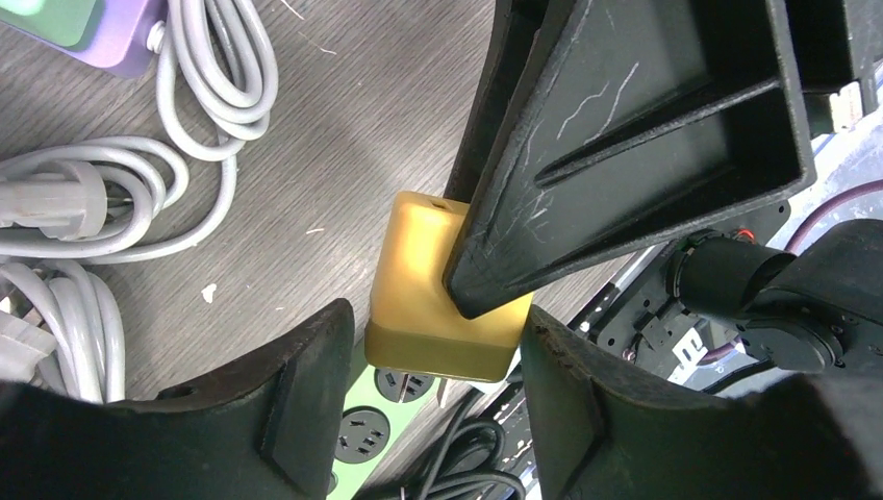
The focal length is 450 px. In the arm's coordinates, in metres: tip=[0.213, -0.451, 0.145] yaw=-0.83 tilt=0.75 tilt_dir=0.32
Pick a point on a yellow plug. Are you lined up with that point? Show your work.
Yellow plug: at (421, 339)
Going straight down, the gripper lands at: (434, 306)
Error right in the picture ~ -0.015 m
Error up in the picture ~ 0.003 m
Picture right, in the arm's axes = (cos(yaw), sin(yaw)) = (cos(-0.83), sin(-0.83)) = (0.675, -0.738)
Picture up, in the arm's axes = (-sin(yaw), cos(yaw)) = (0.738, 0.675)
Move = error right * picture right + error up * picture up = -0.015 * (0.675, -0.738) + 0.003 * (0.738, 0.675) = (-0.008, 0.013) m
New position = tip + move = (0.213, -0.451) + (-0.008, 0.013) = (0.205, -0.438) m
Length of the move = sqrt((-0.008)**2 + 0.013**2) = 0.015 m
Lined up (within 0.02 m)? 0.015 < 0.02, so yes
